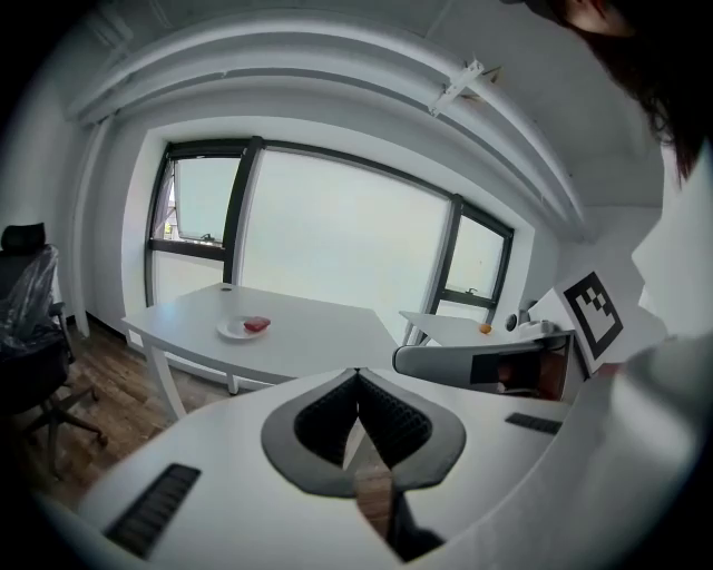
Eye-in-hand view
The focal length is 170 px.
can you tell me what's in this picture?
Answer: it's a fisheye view of a bright office-like room with white tables, big dark-framed windows, a black chair on the left and a dark gripper in the foreground.
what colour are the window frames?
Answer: dark grey or black
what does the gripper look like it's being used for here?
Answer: it may be getting set up to handle items on the tables, but the exact task isn't clear.
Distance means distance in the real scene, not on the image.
distance pixel <331, 276> and pixel <259, 219>
Answer: As the crow flies, pixel <331, 276> to pixel <259, 219> is 69.1 cm.
How far away from the viewer does the point seen at <259, 324> sit?
Answer: From the lens, the point seen at <259, 324> is about 45.9 cm away.
For this image, is the plate seen at <234, 328> less than 100 cm away from the camera? (yes/no)
Answer: Yes
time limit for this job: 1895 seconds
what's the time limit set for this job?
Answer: the time limit is 1895 seconds.
